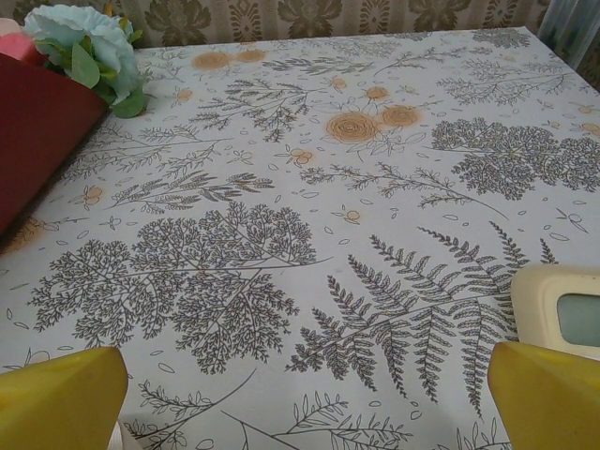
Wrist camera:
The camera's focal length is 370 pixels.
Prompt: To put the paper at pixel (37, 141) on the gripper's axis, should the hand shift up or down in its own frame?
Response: up

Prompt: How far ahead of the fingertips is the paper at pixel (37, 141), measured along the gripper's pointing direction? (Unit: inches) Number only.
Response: 6.5

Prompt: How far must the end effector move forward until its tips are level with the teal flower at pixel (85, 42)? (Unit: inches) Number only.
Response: 9.8

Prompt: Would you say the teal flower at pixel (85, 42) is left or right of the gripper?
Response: left

